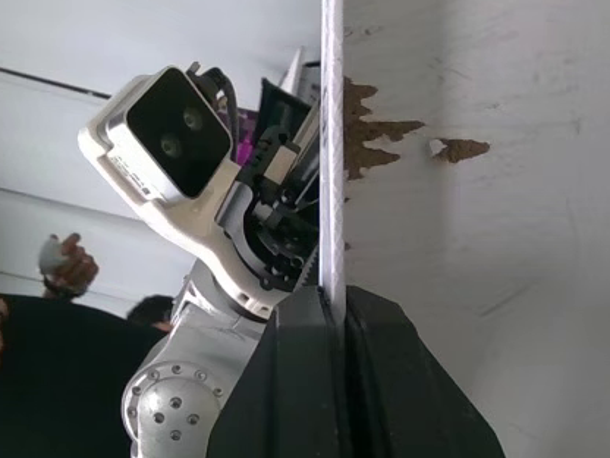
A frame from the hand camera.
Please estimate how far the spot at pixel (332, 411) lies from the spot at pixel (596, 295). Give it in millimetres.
79 mm
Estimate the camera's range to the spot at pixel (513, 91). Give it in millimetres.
115 mm
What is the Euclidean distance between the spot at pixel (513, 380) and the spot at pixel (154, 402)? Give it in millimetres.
199 mm
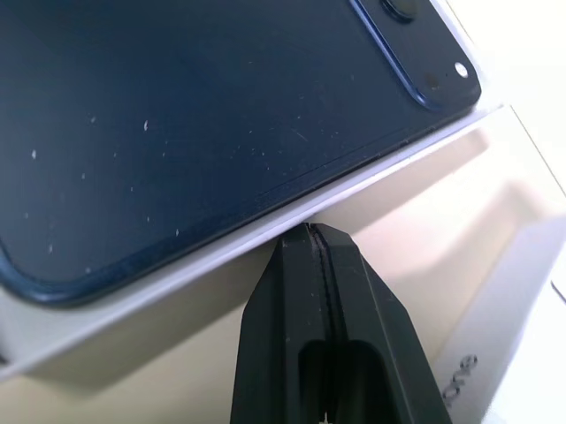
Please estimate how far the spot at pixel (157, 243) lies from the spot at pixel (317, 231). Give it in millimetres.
34 mm
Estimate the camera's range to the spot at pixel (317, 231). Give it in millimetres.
79 mm
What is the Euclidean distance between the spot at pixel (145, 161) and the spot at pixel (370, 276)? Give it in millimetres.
52 mm
